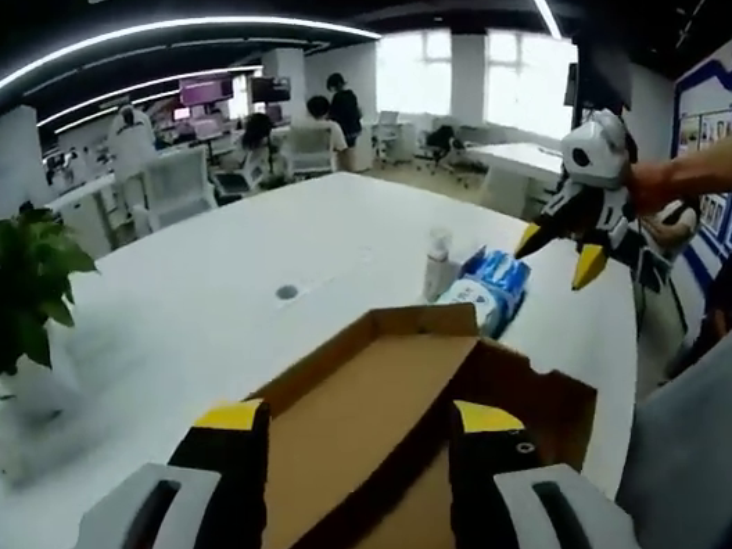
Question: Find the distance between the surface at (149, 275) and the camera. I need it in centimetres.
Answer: Its depth is about 55.3 centimetres.

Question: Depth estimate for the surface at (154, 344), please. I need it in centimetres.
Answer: About 38.2 centimetres.

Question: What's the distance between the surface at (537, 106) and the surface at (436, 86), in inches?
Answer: About 70.5 inches apart.

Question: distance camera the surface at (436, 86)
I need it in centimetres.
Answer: Estimated at 435.1 centimetres.

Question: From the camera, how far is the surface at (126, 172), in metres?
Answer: Roughly 1.732 metres from the viewpoint.

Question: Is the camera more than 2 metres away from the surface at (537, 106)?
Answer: yes

